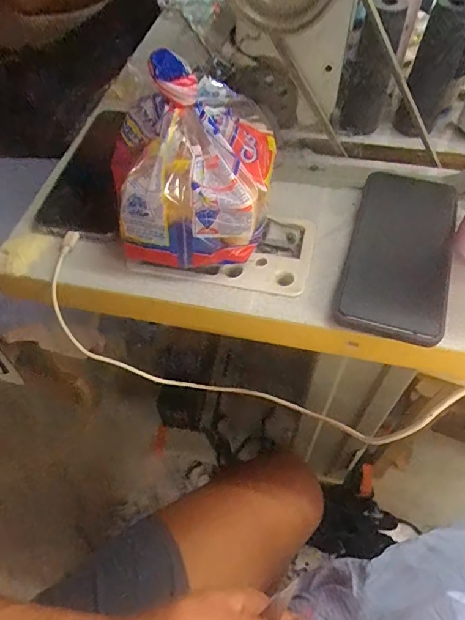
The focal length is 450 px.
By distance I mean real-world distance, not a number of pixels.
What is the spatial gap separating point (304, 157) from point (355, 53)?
0.102 metres

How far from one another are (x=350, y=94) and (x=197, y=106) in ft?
0.631

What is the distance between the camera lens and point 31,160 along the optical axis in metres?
0.771

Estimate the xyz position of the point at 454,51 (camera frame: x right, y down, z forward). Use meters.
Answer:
(0.192, -0.224, 0.390)

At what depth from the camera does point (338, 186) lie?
42.3 cm

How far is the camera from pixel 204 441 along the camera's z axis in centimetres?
98.6

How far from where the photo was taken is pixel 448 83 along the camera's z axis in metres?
0.419

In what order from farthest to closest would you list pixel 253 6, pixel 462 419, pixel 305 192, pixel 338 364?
pixel 462 419 → pixel 338 364 → pixel 305 192 → pixel 253 6

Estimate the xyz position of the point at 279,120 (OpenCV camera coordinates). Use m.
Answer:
(0.046, -0.184, 0.439)

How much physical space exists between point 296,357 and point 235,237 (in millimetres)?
767

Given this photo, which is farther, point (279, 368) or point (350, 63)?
point (279, 368)

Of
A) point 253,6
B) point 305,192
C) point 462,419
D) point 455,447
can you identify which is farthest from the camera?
point 455,447

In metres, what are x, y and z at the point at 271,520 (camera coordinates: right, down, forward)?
(0.041, 0.221, 0.474)

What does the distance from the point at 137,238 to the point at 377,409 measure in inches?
16.89

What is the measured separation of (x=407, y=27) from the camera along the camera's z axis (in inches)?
17.72

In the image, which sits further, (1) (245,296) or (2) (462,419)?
(2) (462,419)

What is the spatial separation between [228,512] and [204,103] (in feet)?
1.289

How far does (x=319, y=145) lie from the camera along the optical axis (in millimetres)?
442

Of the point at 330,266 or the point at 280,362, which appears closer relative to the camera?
the point at 330,266

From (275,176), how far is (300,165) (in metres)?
0.032

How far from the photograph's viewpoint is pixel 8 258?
1.230ft

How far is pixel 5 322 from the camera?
64.7cm

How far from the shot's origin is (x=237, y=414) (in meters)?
1.015
